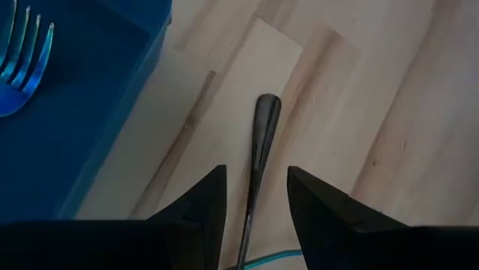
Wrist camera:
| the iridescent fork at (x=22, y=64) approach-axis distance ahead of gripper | 1.7 inches |
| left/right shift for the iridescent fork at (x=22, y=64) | 5.3 inches to the left |
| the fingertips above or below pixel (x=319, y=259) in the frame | above |
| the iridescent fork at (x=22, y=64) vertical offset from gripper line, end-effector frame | 1.9 inches up |
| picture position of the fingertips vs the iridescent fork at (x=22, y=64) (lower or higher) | lower |
